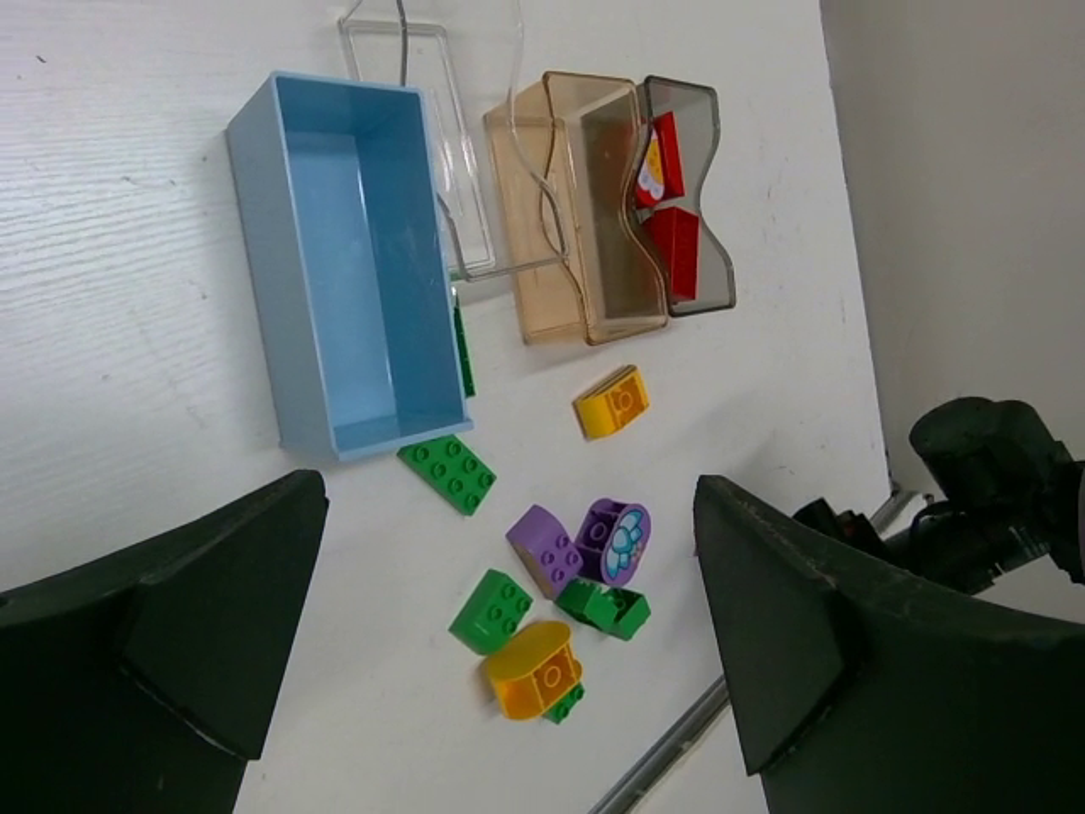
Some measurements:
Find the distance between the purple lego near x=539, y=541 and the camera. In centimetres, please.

44.4 cm.

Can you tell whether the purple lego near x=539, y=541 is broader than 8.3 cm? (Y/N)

N.

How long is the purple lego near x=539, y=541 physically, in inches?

2.1 in.

